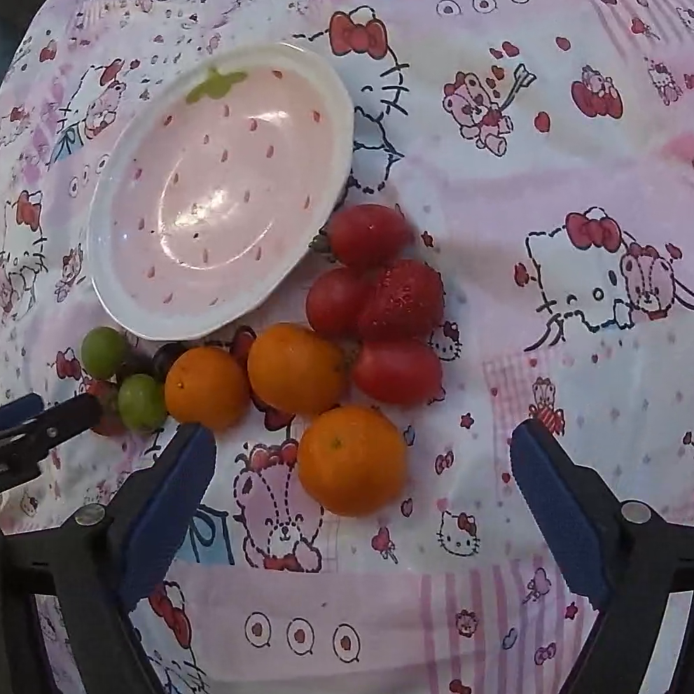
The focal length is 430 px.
1. What width must the gripper clear to close on the orange at column 351, row 452?
4 cm
2. Depth estimate for the strawberry plate, please.
26 cm
